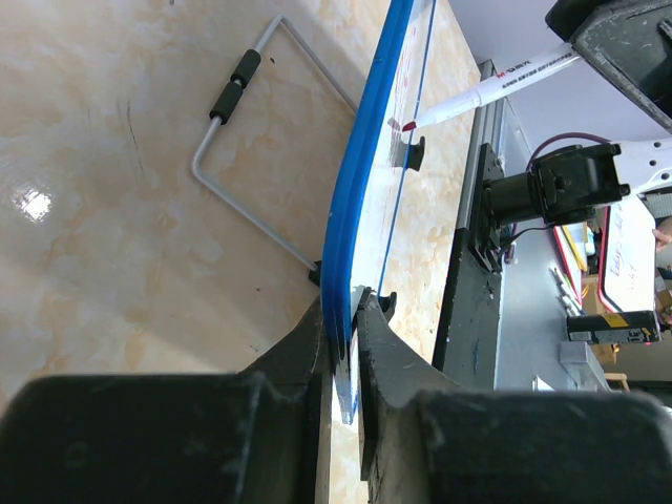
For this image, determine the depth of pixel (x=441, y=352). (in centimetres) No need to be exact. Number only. 40
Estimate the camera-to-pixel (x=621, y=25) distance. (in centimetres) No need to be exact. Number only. 16
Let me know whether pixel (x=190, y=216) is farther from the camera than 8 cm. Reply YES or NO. YES
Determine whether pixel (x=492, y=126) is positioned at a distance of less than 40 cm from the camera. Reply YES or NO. NO
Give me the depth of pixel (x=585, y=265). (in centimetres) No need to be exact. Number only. 100
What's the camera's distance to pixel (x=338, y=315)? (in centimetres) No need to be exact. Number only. 10
